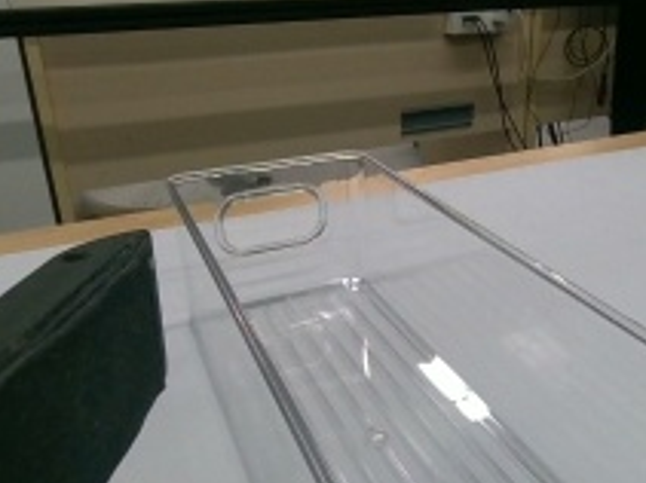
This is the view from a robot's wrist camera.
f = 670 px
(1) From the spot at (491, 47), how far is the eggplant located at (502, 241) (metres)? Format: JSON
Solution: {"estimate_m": null}
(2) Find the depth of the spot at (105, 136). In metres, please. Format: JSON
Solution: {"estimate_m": 1.446}
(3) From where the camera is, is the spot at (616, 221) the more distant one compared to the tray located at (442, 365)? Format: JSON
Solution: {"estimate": true}
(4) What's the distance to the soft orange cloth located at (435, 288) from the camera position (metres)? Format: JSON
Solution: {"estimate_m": null}
